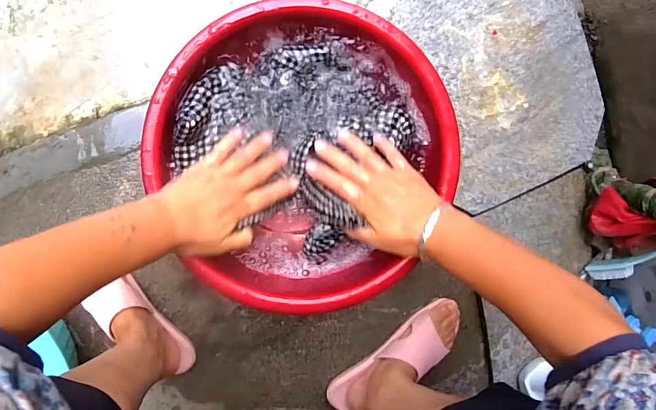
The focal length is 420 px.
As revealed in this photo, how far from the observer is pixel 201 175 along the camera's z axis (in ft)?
1.40

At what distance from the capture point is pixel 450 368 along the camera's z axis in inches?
27.18

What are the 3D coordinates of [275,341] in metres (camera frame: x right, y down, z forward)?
(-0.080, 0.214, 0.625)

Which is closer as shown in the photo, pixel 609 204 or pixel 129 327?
pixel 129 327

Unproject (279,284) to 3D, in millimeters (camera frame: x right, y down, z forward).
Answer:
(-63, 105, 542)

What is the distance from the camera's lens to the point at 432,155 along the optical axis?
1.699ft

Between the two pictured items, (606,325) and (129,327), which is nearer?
(606,325)

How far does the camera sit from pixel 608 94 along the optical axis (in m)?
0.61

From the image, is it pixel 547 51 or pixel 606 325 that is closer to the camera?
pixel 606 325

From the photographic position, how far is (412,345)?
1.993ft

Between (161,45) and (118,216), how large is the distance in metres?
0.36

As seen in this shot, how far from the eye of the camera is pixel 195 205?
40.5 cm

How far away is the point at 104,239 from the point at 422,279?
47.6 cm

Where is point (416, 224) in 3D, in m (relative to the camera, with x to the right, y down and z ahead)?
(0.092, 0.020, 0.427)

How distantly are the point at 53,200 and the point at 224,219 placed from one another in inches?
13.07

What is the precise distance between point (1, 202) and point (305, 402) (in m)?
0.61

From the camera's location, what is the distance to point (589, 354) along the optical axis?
0.27 meters

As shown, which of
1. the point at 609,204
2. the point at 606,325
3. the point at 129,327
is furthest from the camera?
the point at 609,204

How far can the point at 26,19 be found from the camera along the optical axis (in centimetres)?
52.2

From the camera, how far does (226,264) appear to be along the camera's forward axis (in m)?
0.52

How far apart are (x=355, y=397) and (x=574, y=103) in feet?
2.00

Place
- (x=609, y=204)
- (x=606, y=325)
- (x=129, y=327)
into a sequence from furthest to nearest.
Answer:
(x=609, y=204), (x=129, y=327), (x=606, y=325)

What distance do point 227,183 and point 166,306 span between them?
0.905 feet
